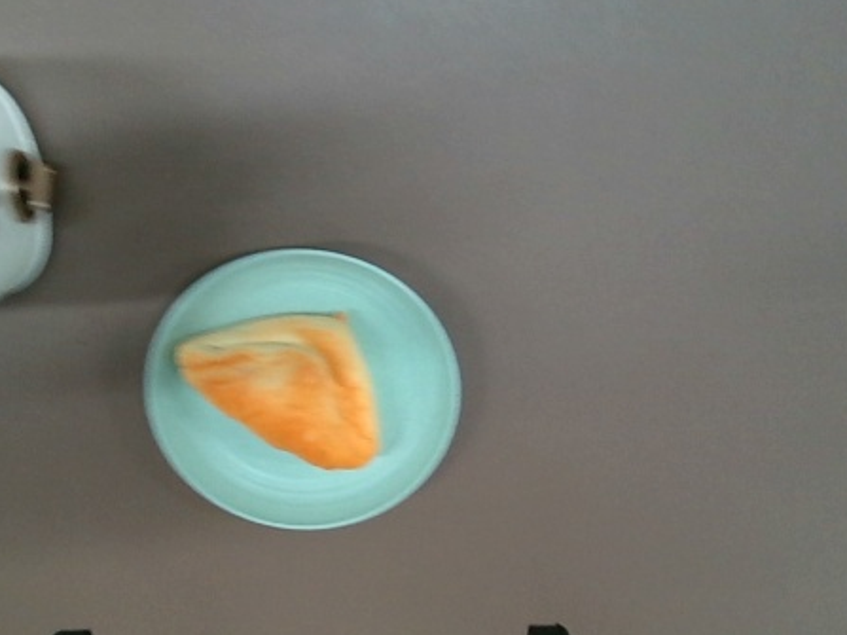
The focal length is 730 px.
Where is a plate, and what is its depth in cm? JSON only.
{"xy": [196, 429], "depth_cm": 49.1}
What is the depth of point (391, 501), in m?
0.511
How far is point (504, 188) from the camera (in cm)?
44.3
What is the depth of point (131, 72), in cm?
41.2
